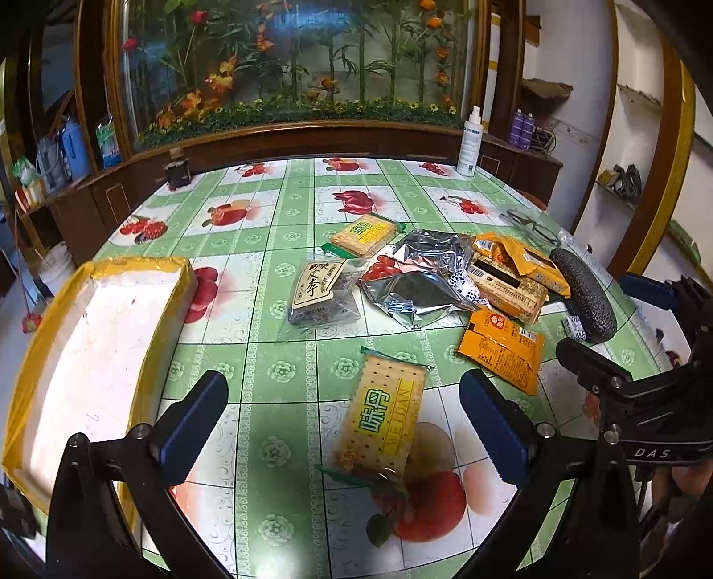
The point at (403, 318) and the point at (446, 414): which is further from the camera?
the point at (403, 318)

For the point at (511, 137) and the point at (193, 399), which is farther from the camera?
the point at (511, 137)

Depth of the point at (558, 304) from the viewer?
0.268 m

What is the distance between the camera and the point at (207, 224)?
0.379 m

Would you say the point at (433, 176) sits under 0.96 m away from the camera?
yep

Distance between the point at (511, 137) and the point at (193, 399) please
1.639 m

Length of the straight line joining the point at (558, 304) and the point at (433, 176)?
0.391 m

